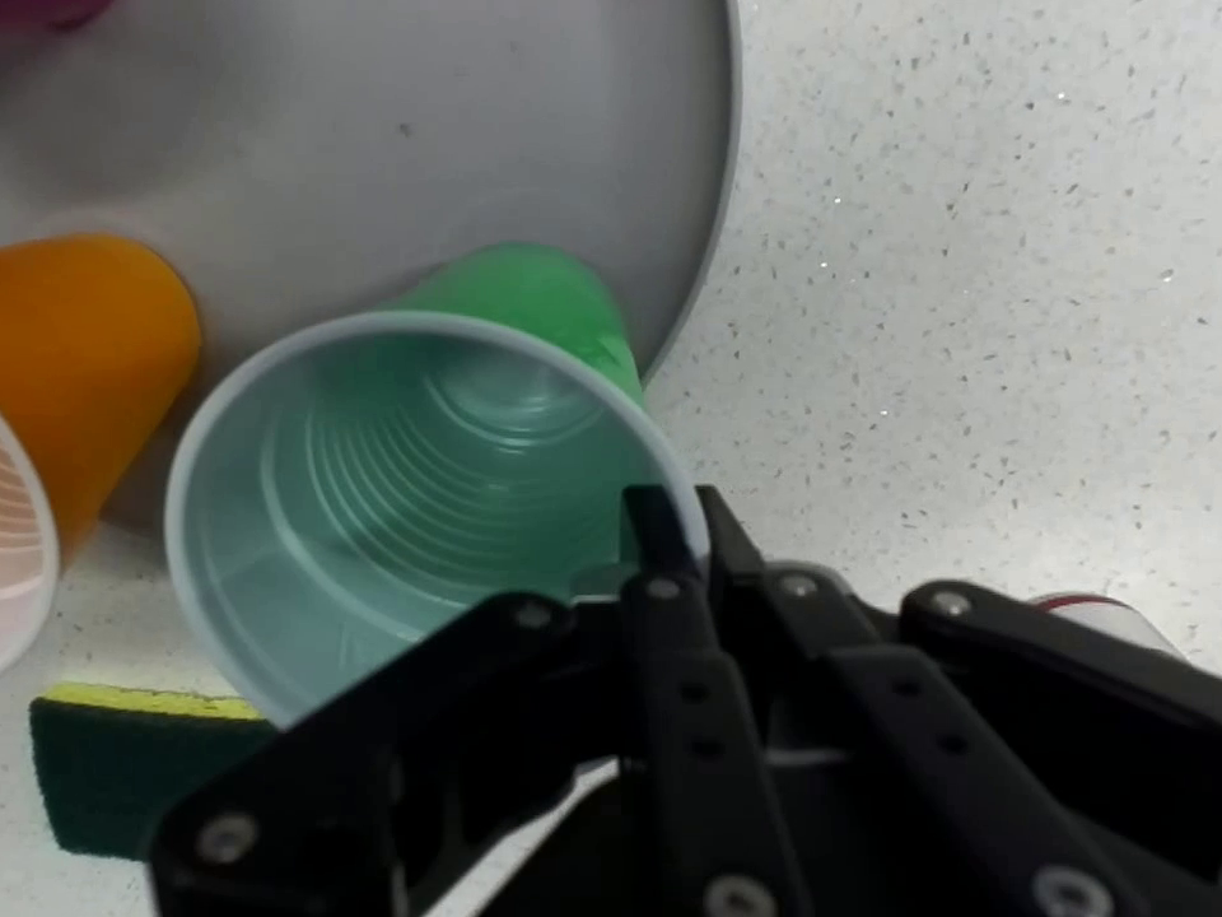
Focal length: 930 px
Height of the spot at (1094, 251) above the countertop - 0mm
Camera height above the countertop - 273mm
